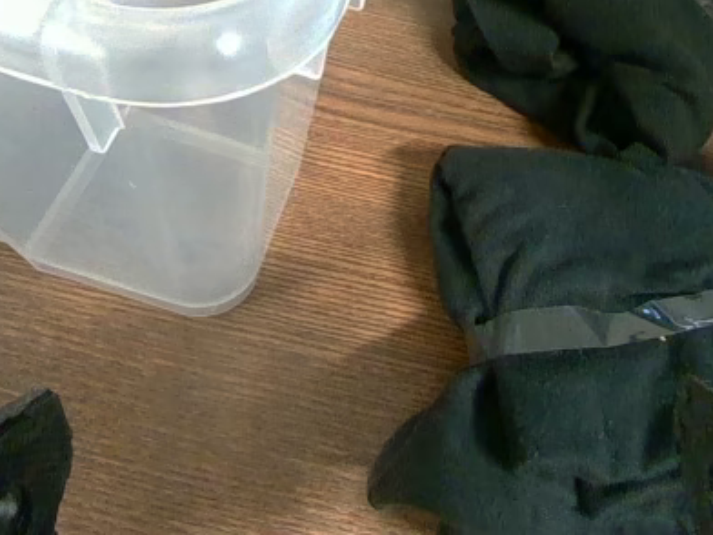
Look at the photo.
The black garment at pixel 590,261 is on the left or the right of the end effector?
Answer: Right
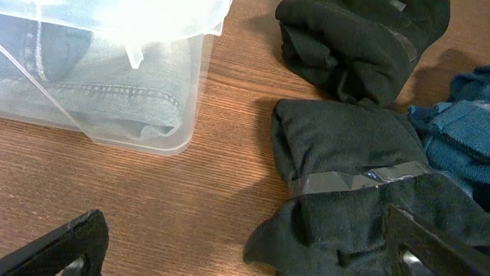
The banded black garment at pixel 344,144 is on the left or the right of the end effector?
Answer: Right
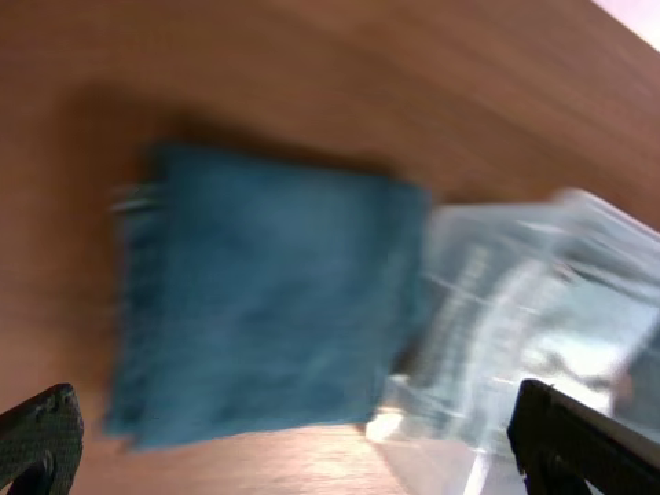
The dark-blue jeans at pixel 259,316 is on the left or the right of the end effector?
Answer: Left
